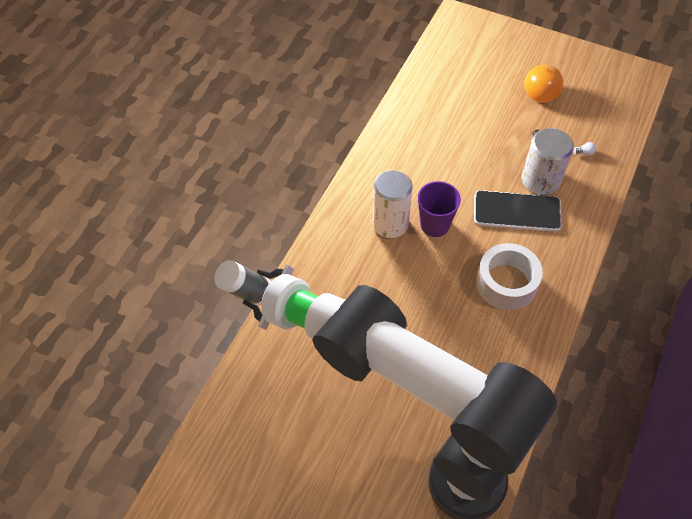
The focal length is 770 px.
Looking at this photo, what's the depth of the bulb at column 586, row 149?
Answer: 4.8 feet.
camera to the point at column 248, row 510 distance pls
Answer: 3.8 feet.
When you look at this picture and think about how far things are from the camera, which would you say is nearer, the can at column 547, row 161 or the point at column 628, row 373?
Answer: The can at column 547, row 161.
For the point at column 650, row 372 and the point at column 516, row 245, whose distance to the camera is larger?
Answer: The point at column 650, row 372.
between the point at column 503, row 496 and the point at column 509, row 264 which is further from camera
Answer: The point at column 509, row 264.
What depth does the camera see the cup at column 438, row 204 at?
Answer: 4.6 feet.
